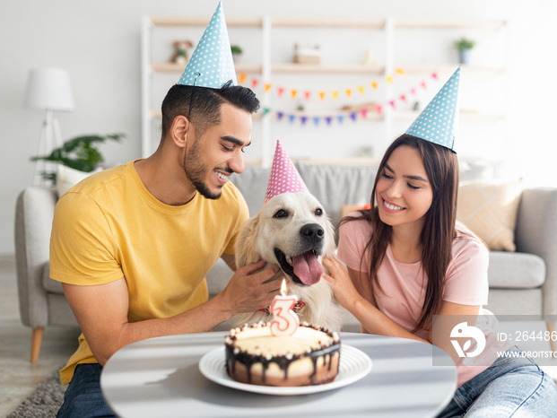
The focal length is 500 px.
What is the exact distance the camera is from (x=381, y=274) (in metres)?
1.77

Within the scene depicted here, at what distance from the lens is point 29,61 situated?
660 cm

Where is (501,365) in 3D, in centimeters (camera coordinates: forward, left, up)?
(151, -68, -47)

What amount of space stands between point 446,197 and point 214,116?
808 millimetres

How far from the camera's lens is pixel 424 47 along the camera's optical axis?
655 cm

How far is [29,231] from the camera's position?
2.87m

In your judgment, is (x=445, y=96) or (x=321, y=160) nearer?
(x=445, y=96)

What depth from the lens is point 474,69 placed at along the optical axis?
6.14 metres

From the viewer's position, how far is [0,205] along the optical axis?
6.62 metres

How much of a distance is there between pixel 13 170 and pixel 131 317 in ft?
19.1

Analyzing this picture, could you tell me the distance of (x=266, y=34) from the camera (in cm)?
610

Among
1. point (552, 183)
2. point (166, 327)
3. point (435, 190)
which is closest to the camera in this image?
point (166, 327)

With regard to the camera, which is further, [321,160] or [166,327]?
[321,160]

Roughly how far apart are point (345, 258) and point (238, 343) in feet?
3.19

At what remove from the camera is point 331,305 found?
1.85 m

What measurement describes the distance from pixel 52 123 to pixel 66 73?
0.71 m

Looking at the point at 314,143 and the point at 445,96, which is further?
the point at 314,143

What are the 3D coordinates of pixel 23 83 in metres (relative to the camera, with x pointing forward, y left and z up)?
(6.62, 3.30, 1.62)

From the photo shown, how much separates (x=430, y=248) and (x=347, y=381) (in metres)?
0.92

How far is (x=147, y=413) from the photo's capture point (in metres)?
0.79

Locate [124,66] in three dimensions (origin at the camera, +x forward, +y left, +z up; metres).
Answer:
(6.57, 1.99, 1.84)

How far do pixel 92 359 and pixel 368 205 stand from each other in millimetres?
1761

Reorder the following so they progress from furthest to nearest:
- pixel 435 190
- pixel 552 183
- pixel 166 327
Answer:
pixel 552 183
pixel 435 190
pixel 166 327
